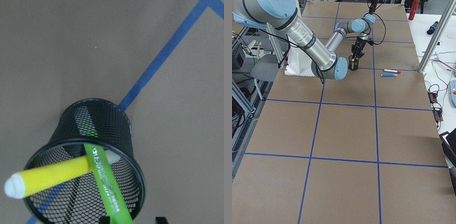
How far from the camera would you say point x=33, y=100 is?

Roughly 23 cm.

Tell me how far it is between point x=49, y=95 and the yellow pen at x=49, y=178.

About 10 cm apart.

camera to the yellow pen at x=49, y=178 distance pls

15 cm or so.

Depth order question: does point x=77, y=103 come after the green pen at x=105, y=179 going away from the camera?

Yep

